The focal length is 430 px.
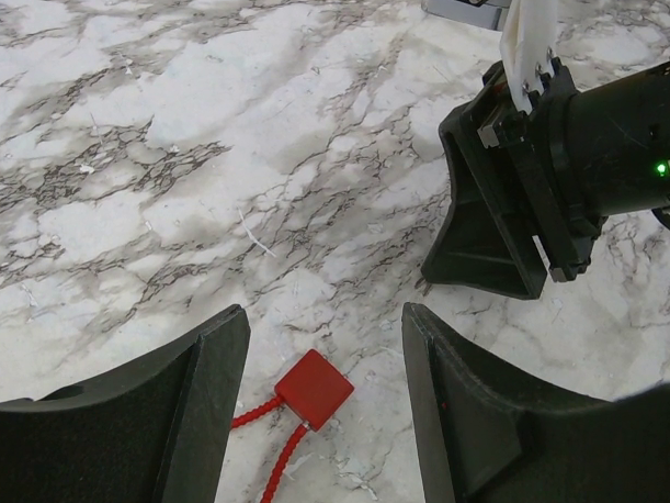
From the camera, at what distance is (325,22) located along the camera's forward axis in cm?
37.2

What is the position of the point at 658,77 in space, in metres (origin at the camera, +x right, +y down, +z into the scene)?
(0.122, -0.066, 0.159)

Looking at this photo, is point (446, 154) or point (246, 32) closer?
point (446, 154)

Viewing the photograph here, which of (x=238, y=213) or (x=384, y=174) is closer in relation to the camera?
(x=238, y=213)

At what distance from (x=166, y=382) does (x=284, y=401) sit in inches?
6.31

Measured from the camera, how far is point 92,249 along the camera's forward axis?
0.26 metres

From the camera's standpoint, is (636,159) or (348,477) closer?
(636,159)

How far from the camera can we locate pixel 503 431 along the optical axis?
57 millimetres

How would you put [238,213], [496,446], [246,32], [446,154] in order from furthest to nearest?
[246,32] > [238,213] > [446,154] > [496,446]

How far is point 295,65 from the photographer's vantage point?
0.35 meters

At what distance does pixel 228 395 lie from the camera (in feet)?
0.40

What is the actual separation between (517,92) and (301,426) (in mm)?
189

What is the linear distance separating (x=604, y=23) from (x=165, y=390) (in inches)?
21.84

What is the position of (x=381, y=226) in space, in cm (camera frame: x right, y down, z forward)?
(3.2, -1.7, 30.0)

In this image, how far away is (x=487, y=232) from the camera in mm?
222

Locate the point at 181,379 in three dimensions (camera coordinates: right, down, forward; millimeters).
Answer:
(-31, 26, 87)

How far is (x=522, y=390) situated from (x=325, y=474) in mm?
189

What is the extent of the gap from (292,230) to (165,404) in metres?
0.21

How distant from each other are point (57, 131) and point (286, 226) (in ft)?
0.54

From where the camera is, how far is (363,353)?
26.2cm

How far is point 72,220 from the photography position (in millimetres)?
264

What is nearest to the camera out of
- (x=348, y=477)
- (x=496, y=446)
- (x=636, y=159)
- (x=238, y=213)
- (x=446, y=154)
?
(x=496, y=446)

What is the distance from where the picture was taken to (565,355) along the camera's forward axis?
0.28m
